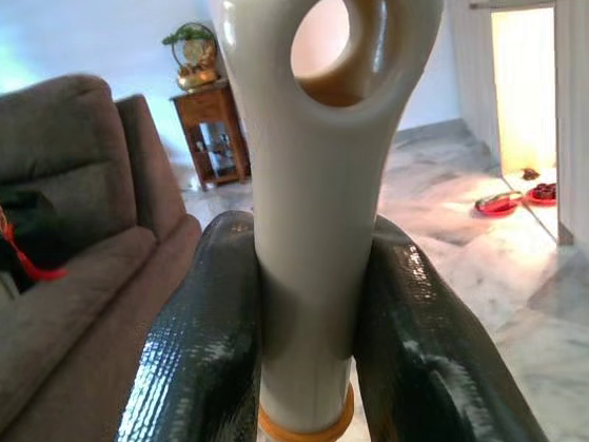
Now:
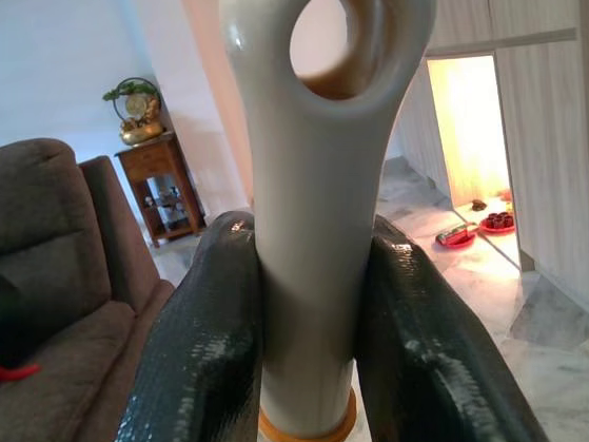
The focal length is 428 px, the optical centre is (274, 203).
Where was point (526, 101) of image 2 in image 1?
[579, 60]
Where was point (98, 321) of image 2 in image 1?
[121, 242]
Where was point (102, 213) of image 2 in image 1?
[133, 147]
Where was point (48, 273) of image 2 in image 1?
[81, 195]
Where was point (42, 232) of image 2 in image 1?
[77, 158]
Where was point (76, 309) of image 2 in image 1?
[104, 230]
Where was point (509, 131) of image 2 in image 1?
[560, 93]
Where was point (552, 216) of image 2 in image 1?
out of view
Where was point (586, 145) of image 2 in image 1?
out of view
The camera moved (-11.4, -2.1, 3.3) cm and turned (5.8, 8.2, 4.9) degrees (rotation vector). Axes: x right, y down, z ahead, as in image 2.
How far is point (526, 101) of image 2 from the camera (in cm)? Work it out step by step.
Same point in image 1: (579, 60)
Lens distortion: small
Without the rotation = (579, 60) rotated by (-5.8, -8.2, -4.9) degrees = (478, 96)
Disparity in x = 478 - 526 = -48 px
Pixels from centre = 478 - 274 = 204 px
Depth = (focal length * move right - pixels from centre * move ahead) / disparity = (428 * (-11.4) - 204 * 3.3) / (-48) = (-4879.2 - 673.2) / (-48) = -5552.4 / (-48) = 115.7 cm
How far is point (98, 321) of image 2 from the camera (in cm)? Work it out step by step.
Same point in image 1: (121, 242)
Lens distortion: small
Without the rotation = (121, 242) rotated by (-5.8, -8.2, -4.9) degrees = (51, 307)
Disparity in x = 51 - 98 = -47 px
Pixels from centre = 51 - 274 = -223 px
Depth = (focal length * move right - pixels from centre * move ahead) / disparity = (428 * (-11.4) - (-223) * 3.3) / (-47) = (-4879.2 - (-735.9)) / (-47) = -4143.3 / (-47) = 88.2 cm
